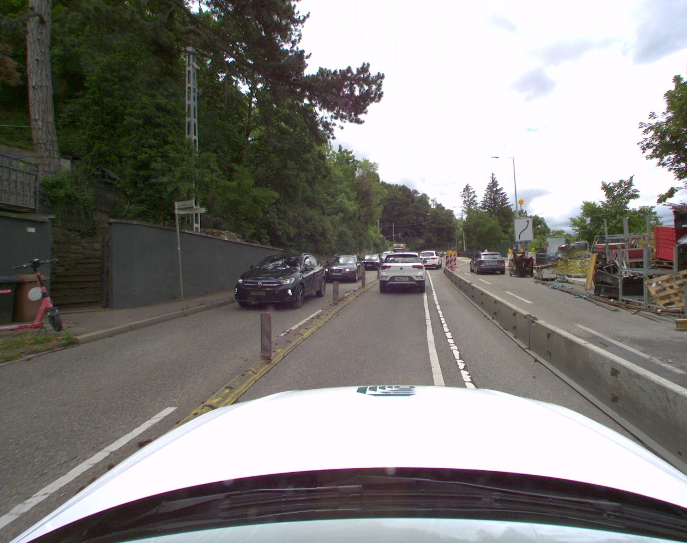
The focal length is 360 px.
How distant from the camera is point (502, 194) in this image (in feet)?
242

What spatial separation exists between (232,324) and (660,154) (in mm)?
17121

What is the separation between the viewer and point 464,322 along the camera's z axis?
7.62m

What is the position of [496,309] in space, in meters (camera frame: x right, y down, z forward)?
(3.34, 0.81, 7.48)

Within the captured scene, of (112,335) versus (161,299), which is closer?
(112,335)

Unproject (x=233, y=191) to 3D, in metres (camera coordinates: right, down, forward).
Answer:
(-5.06, -3.71, 17.19)

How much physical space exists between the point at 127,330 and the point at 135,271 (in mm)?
2844

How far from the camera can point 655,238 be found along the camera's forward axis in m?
9.89

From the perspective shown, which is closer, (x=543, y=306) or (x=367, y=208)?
(x=543, y=306)

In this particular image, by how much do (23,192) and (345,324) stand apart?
7.53 meters

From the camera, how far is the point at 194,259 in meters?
12.2

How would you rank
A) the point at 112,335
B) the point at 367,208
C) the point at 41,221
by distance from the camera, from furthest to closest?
the point at 367,208
the point at 41,221
the point at 112,335

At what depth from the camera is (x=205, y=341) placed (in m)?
6.57

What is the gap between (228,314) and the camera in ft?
30.6

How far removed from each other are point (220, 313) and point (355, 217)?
1284 inches

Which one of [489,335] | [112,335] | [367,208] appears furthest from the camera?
[367,208]

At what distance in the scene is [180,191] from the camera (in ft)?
38.2

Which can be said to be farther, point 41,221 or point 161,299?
point 161,299

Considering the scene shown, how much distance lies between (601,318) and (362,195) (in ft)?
147

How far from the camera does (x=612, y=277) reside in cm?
1018

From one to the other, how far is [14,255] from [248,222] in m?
13.6

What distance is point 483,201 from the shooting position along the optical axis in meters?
75.8

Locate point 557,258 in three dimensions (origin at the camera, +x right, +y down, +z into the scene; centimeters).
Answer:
(1094, -62, 1721)
